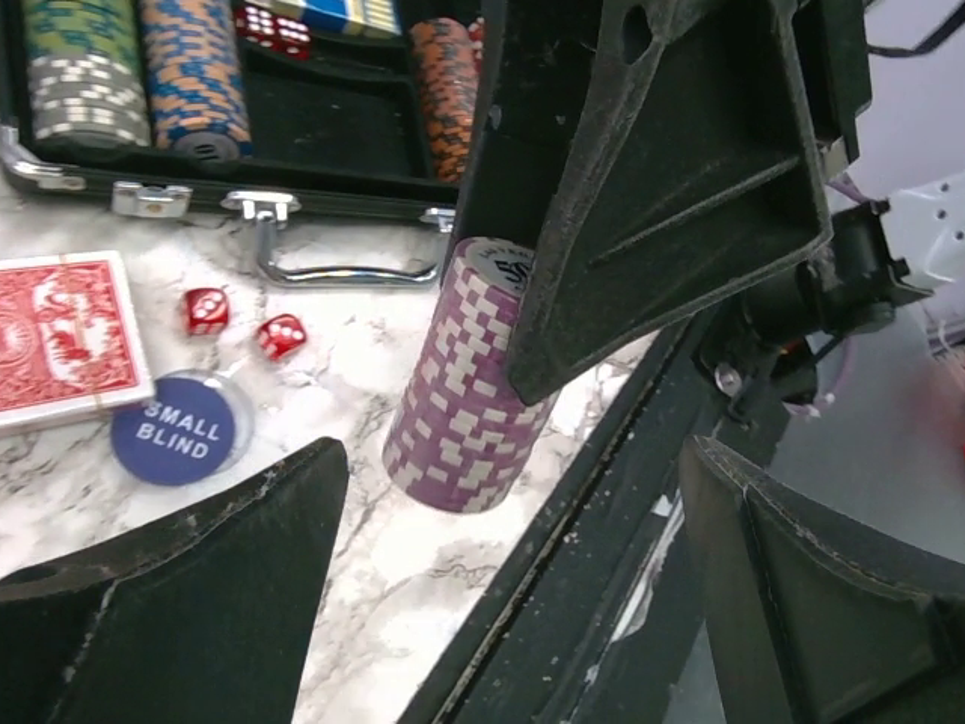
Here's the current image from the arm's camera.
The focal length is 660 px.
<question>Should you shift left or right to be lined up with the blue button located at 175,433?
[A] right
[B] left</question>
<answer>B</answer>
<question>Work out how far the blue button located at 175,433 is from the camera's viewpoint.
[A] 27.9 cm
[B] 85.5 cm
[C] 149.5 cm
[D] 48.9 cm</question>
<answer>A</answer>
